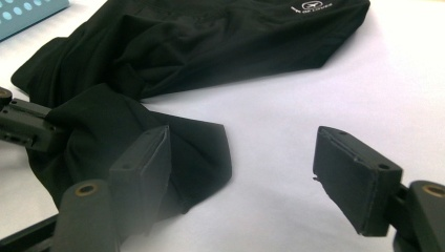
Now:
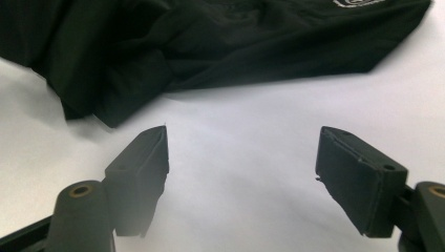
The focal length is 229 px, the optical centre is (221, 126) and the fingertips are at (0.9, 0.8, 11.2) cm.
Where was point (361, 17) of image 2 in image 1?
[313, 20]
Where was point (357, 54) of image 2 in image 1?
[309, 52]
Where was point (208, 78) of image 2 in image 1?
[175, 81]
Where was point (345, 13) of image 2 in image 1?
[300, 17]
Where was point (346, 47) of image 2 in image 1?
[300, 47]
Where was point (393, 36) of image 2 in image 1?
[339, 34]
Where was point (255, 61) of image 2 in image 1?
[219, 64]
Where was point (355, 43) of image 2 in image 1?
[307, 43]
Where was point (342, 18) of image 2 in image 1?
[296, 22]
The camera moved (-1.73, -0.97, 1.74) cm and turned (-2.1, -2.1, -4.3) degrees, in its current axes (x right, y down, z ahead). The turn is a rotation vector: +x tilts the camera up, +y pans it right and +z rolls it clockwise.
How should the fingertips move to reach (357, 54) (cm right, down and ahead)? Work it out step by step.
In image 1: (309, 52)
Lens distortion: small
Corrected for the turn = (309, 52) rotated by (2.1, 2.1, 4.3) degrees = (326, 49)
Parallax in x = 326 − 357 = -31 px
Pixels from centre = 326 − 221 = 105 px
Depth = (focal length × move right − pixels from centre × move ahead) ÷ parallax = (229 × (-1.73) − 105 × 1.74) ÷ (-31) = (-396.17 − 182.7) ÷ (-31) = -578.87 ÷ (-31) = 18.7 cm
Right of the camera ≈ 11.2 cm
Down from the camera ≈ -6.0 cm
Offset = (right, down, depth) − fingertips = (11.2, -6.0, 18.7) − (0.9, 0.8, 11.2) = (10.3, -6.8, 7.5) cm
Would the fingertips close on that exact spot? no
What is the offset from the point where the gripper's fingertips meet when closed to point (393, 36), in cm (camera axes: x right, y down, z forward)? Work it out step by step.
In image 1: (339, 34)
Lens distortion: small
Corrected for the turn = (339, 34) rotated by (2.1, 2.1, 4.3) degrees = (359, 32)
Parallax in x = 359 − 393 = -34 px
Pixels from centre = 359 − 221 = 138 px
Depth = (focal length × move right − pixels from centre × move ahead) ÷ parallax = (229 × (-1.73) − 138 × 1.74) ÷ (-34) = (-396.17 − 240.12) ÷ (-34) = -636.29 ÷ (-34) = 18.7 cm
Right of the camera ≈ 14.2 cm
Down from the camera ≈ -7.5 cm
Offset = (right, down, depth) − fingertips = (14.2, -7.5, 18.7) − (0.9, 0.8, 11.2) = (13.3, -8.3, 7.5) cm
Would the fingertips close on that exact spot? no
